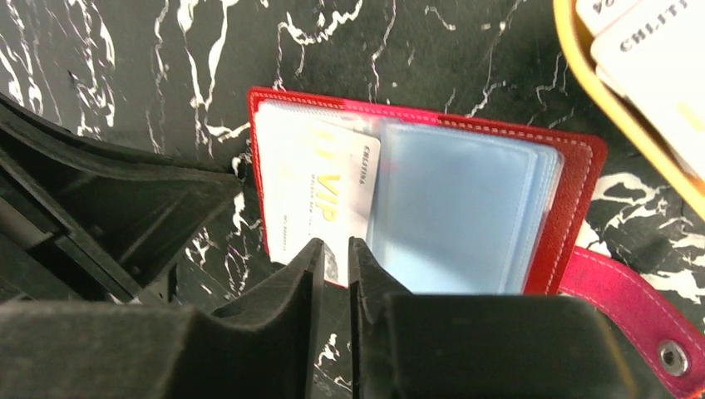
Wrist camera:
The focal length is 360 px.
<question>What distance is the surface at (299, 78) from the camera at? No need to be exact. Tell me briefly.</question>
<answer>Maybe 17 centimeters.</answer>
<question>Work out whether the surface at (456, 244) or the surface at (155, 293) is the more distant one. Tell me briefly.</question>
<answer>It's the surface at (155, 293).</answer>
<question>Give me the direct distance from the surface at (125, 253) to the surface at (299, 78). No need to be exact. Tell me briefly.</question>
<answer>11 centimeters or so.</answer>
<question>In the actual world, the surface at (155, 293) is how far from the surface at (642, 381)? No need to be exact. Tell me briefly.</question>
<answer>That's roughly 37 centimeters.</answer>
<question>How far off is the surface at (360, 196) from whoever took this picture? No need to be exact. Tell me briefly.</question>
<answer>17 centimeters.</answer>
